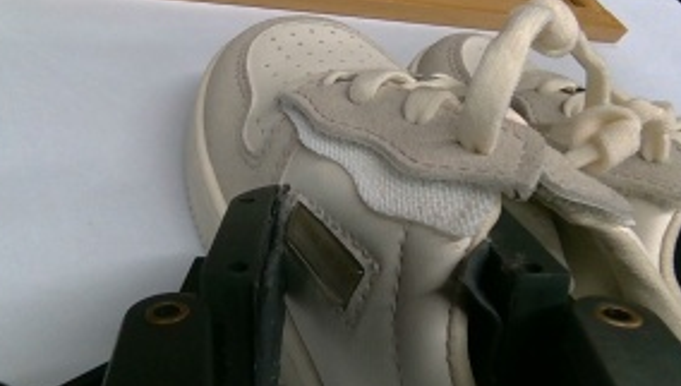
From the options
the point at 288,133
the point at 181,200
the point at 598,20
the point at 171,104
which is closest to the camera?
the point at 288,133

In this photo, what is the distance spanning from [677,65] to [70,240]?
0.378m

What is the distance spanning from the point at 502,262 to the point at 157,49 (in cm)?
14.5

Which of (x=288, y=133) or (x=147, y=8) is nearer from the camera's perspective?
(x=288, y=133)

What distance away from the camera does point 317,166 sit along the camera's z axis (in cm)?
9.5

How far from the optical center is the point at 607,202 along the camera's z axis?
0.094 meters

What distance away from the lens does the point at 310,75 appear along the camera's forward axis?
0.142 m

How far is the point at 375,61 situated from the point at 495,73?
0.246 feet

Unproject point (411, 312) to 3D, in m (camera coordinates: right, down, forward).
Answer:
(0.011, 0.019, 0.081)

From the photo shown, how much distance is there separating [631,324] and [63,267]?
115mm

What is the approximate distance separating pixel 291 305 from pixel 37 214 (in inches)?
2.90

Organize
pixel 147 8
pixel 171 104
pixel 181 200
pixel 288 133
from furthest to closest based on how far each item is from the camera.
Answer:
1. pixel 147 8
2. pixel 171 104
3. pixel 181 200
4. pixel 288 133

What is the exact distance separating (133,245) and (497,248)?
0.298ft

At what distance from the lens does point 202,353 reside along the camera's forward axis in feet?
0.201

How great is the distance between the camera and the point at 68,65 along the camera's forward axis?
0.158 meters

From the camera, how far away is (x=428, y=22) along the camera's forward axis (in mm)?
260

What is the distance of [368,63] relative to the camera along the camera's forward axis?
157 millimetres

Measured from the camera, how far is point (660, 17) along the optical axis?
15.84 inches

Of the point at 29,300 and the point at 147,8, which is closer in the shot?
the point at 29,300

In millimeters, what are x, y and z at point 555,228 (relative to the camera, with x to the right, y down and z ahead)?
(40, 7, 99)

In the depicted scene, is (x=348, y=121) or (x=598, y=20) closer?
(x=348, y=121)

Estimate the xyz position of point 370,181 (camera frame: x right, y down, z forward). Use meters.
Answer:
(0.005, -0.002, 0.089)

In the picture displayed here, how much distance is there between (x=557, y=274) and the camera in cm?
7.5
